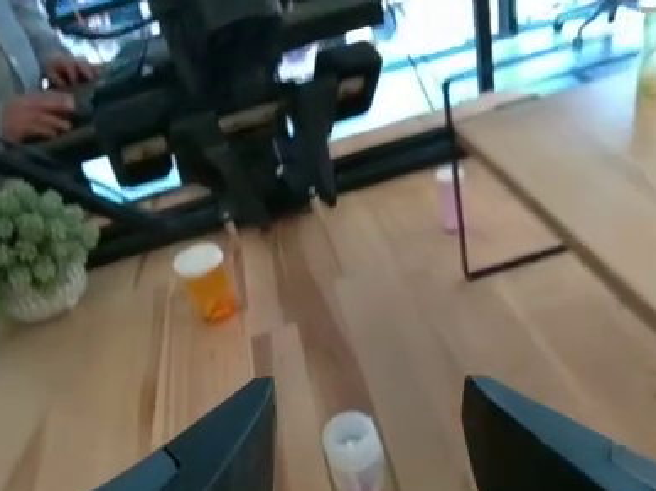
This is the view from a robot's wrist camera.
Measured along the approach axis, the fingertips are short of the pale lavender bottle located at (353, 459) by 0.164 m.
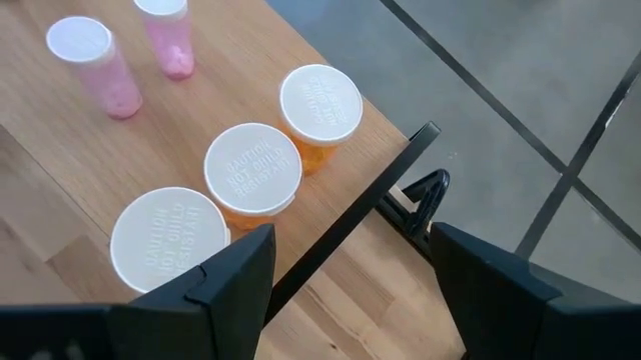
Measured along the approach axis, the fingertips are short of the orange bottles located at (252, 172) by 0.047 m.
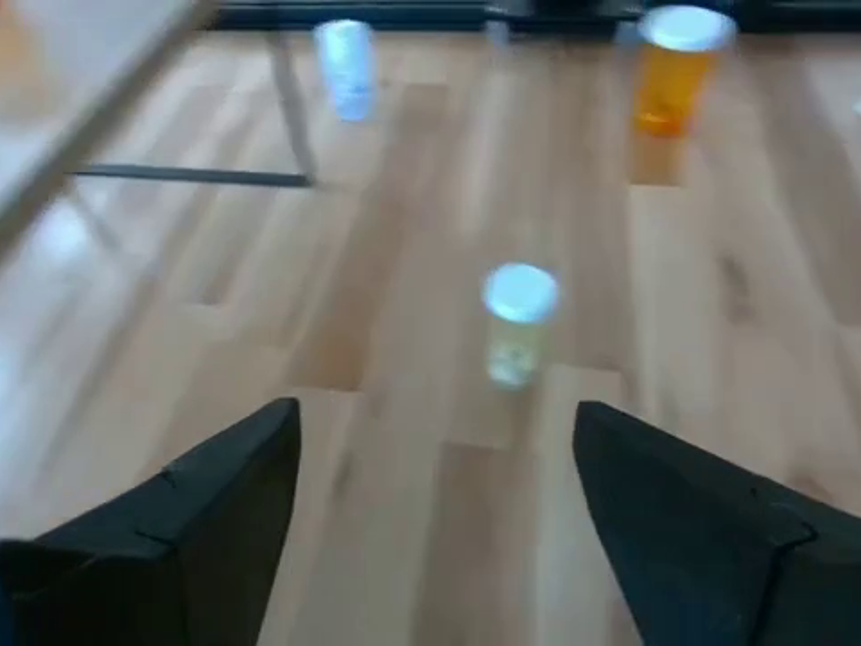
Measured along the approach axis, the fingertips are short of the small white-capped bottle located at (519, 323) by 0.128 m.
